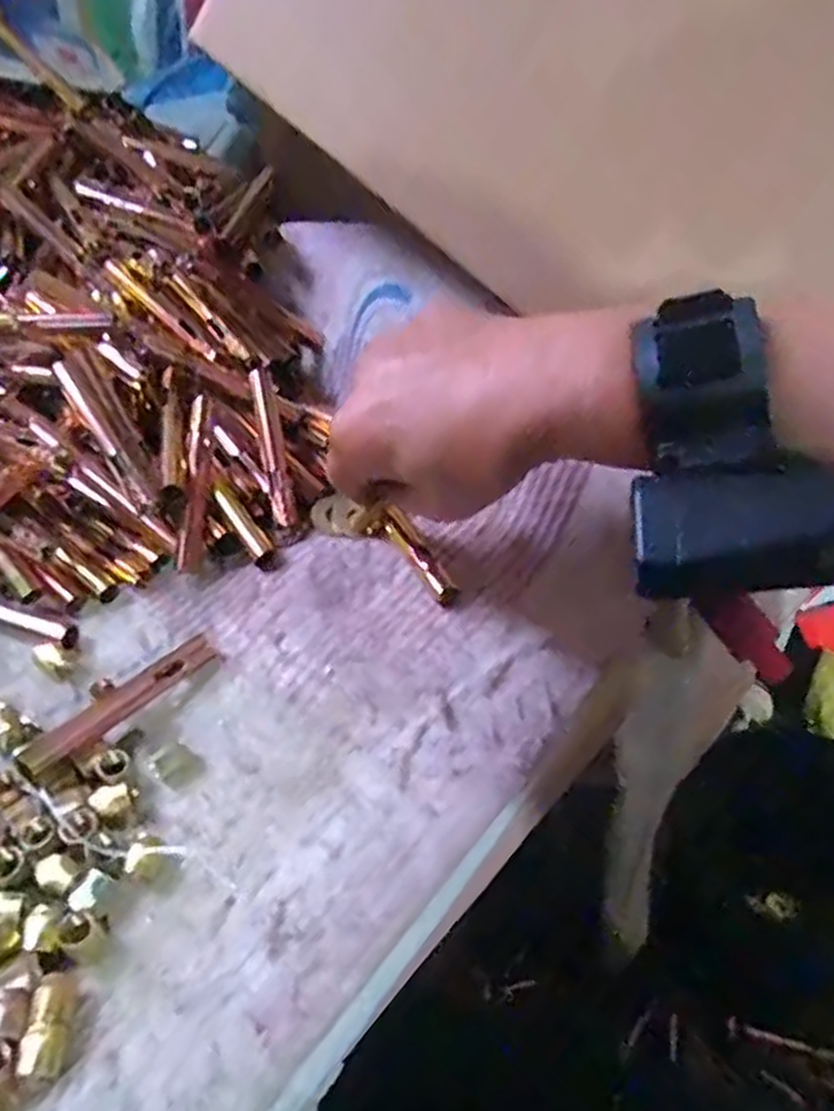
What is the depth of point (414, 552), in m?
0.35
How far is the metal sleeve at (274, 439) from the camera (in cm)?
38.1
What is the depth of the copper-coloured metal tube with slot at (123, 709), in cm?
29.9
